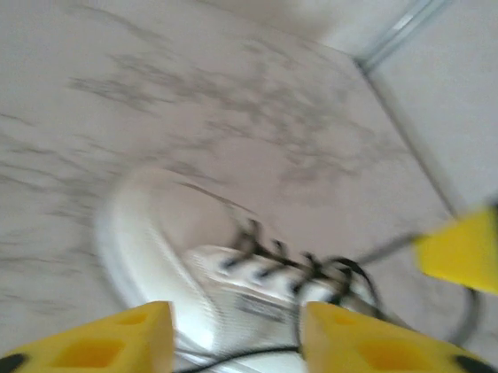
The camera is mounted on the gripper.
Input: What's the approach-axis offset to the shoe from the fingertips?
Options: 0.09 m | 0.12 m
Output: 0.09 m
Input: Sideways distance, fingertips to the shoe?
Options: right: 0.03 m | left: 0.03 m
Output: left: 0.03 m
